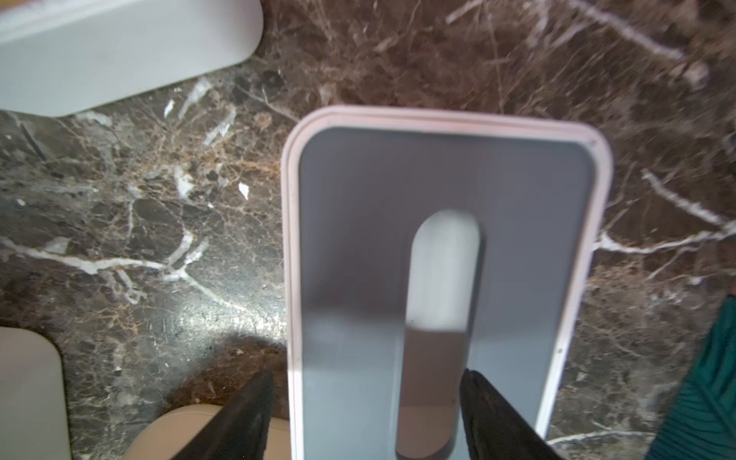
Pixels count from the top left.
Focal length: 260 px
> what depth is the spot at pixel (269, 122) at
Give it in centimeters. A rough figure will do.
14 centimeters.
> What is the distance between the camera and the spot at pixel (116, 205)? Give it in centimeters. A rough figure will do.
14 centimeters.
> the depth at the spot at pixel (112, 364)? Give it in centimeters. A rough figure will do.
16 centimeters.
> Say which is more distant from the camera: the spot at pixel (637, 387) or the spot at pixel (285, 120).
The spot at pixel (637, 387).
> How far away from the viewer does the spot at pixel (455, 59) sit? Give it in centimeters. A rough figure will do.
14 centimeters.
